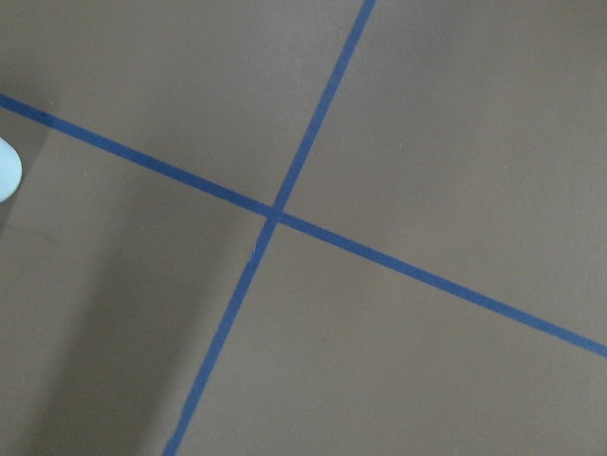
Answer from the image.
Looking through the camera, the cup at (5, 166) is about 34.3 cm away.
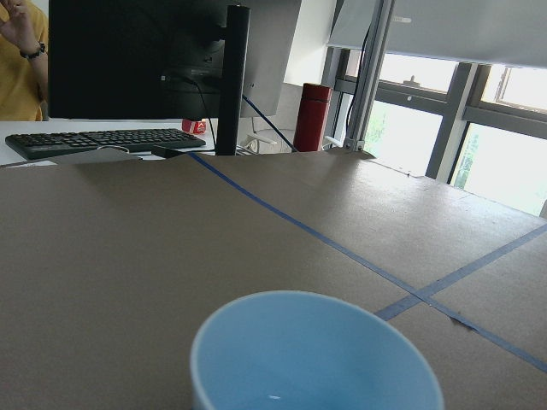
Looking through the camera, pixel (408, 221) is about 51.4 cm away.
